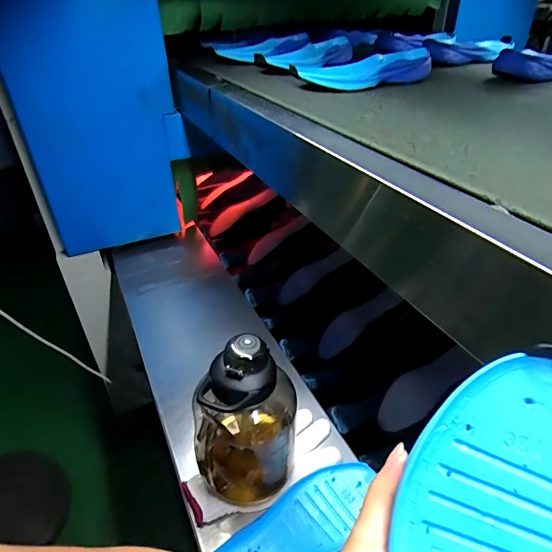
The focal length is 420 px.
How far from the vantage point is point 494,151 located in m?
0.440

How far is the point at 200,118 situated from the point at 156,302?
0.368 m

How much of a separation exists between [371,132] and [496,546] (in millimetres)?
421

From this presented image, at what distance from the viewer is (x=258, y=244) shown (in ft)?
3.401

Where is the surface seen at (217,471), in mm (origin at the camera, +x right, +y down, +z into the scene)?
(-73, 241, 512)

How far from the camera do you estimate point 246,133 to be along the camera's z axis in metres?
0.599

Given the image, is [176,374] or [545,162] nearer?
[545,162]

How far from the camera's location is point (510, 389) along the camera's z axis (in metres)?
0.226

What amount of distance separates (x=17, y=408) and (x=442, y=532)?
1322 millimetres

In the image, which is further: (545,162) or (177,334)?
(177,334)

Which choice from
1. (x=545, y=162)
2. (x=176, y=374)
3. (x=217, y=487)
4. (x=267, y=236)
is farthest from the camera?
(x=267, y=236)

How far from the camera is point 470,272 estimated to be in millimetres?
430

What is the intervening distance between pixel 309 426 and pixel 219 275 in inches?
17.20

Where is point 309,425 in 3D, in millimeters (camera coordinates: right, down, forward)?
(50, 222, 616)

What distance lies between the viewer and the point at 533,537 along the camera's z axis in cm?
20.4

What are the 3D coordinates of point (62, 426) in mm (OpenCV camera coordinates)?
(-641, 453, 1249)

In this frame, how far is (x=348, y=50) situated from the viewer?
85.0 cm

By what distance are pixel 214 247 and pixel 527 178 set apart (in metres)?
0.809

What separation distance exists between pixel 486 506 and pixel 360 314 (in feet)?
2.007

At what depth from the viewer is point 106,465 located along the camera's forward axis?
123.2 cm

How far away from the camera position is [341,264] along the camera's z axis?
3.057 feet

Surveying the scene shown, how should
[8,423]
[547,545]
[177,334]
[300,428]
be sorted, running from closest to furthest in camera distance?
1. [547,545]
2. [300,428]
3. [177,334]
4. [8,423]

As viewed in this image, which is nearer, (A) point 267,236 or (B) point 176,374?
(B) point 176,374
